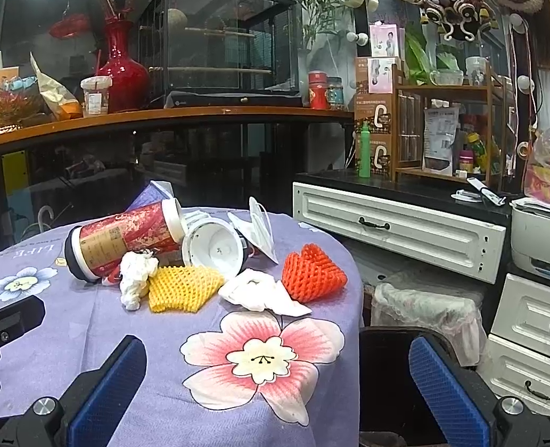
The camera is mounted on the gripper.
Q: From the camera, how far is the spot at pixel 191,271, in centimetres?
A: approx. 40.9 centimeters
Q: The spot at pixel 240,332 or the spot at pixel 205,240, farther from camera?
A: the spot at pixel 205,240
Q: Give the depth of the spot at pixel 78,403 relative to the camera. [centimetres]
A: approx. 6.7 centimeters
Q: How far back from the spot at pixel 246,249 is the spot at pixel 339,44 along the optical axis, in centimetres?
A: approx. 92.6 centimeters
Q: Estimate how far from the lens the spot at pixel 196,197 is. [centimetres]
A: approx. 201.3 centimeters
